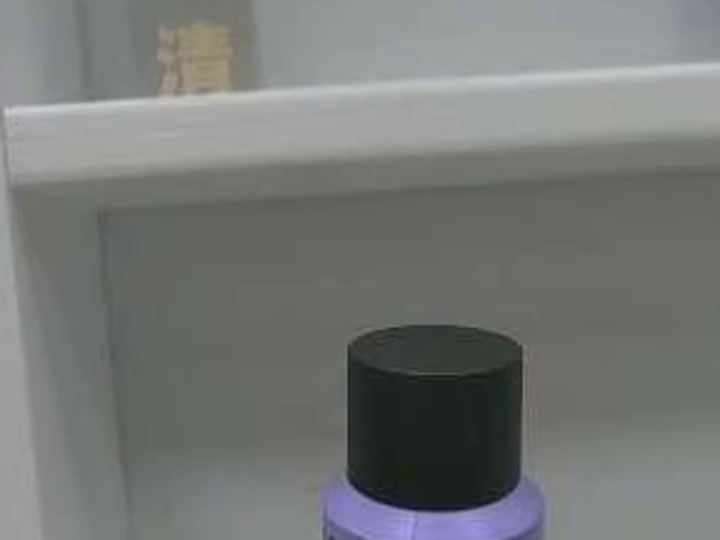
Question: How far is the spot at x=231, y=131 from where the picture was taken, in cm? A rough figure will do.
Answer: 22

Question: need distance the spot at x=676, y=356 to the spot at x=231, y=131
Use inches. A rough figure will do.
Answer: 6

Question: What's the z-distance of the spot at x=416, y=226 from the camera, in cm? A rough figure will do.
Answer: 31

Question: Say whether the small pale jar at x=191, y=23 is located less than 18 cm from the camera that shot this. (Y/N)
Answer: N.

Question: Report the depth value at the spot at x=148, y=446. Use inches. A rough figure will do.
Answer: 12

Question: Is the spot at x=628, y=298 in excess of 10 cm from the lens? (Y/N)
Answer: Y.

